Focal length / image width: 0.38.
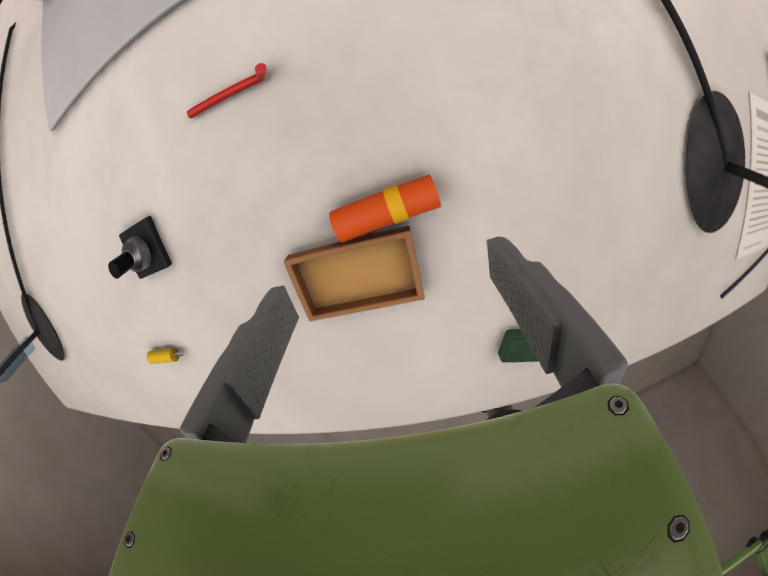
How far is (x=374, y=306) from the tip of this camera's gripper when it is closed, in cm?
20.3

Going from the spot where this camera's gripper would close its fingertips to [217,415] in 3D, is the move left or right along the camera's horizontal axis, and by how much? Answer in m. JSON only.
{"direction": "left", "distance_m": 0.057}

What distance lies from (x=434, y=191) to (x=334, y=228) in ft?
0.345

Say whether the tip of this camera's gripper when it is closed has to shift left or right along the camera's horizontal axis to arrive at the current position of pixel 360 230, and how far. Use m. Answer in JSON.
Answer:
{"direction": "left", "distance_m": 0.025}

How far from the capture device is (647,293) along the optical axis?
14.14 inches

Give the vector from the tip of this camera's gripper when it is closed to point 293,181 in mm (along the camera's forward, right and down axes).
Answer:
(149, -100, -113)

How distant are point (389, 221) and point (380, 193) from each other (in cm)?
3.0

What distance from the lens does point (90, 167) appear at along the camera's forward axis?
0.260 m

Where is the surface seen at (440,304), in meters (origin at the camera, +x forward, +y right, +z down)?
(0.372, 0.073, 0.021)

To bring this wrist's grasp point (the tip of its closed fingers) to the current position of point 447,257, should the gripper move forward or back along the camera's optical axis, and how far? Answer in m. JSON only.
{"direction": "forward", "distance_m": 0.193}

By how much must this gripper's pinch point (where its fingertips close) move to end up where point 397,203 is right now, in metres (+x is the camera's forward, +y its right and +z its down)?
(0.126, 0.012, -0.078)

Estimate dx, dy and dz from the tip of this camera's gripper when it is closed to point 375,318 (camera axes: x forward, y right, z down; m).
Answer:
(0.238, -0.012, 0.044)

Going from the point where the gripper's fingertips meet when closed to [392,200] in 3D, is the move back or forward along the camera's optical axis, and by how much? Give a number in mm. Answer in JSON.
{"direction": "forward", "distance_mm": 126}

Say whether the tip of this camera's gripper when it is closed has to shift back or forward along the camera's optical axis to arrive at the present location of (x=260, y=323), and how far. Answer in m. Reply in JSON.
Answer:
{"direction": "back", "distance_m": 0.028}

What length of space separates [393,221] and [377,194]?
3.2 cm

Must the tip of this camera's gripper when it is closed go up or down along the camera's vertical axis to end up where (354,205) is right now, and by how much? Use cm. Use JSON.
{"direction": "up", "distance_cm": 7.9}

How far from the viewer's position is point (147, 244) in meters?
0.312

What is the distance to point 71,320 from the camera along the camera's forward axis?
0.420 m

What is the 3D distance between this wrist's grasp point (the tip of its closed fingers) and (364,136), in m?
0.198

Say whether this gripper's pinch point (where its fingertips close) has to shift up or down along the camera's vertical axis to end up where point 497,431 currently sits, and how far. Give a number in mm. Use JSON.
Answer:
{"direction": "down", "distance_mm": 27}
